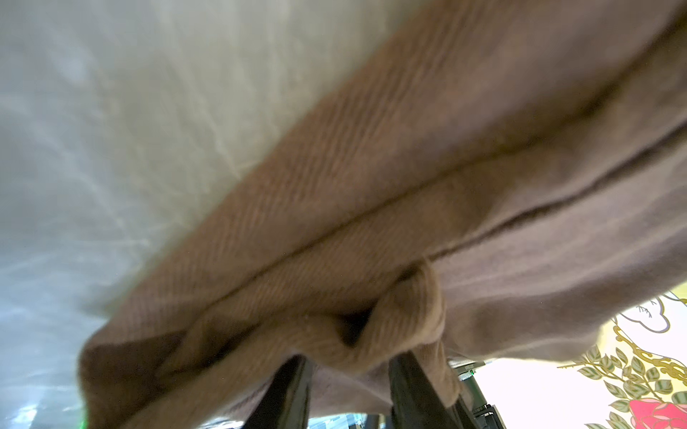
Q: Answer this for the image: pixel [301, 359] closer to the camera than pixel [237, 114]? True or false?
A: false
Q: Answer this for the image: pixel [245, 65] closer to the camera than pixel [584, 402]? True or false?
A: true
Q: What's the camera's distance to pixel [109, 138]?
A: approx. 38 mm
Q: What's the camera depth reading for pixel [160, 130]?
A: approx. 39 mm
